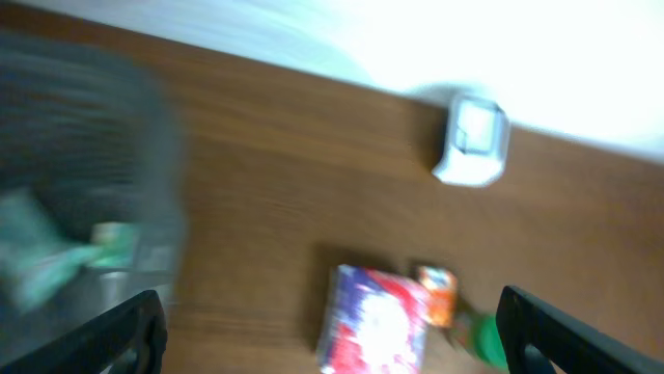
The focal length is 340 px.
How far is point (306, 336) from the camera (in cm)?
46.4
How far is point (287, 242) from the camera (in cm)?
49.2
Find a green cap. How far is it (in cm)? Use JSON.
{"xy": [488, 342], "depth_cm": 42.7}
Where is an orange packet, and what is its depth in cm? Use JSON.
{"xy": [437, 278], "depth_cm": 50.9}
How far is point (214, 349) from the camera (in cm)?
43.6
